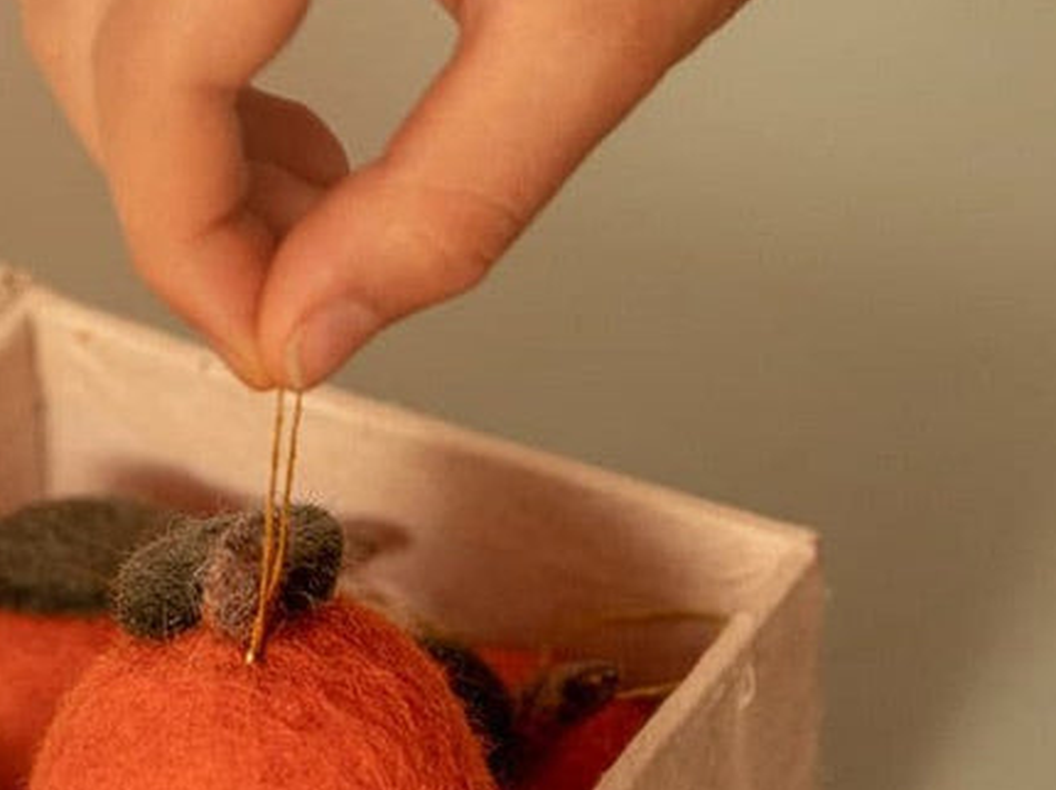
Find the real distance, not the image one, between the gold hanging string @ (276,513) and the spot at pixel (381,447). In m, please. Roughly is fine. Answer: 0.10m or so.
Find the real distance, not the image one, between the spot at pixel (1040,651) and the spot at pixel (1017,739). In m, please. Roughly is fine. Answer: 0.02m or so.
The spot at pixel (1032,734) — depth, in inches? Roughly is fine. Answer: The depth is 30in.
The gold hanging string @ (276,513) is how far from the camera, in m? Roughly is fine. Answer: The depth is 0.62m.
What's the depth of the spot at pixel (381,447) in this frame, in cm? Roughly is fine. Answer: About 71cm from the camera.
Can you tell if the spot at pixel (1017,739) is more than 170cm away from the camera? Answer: no
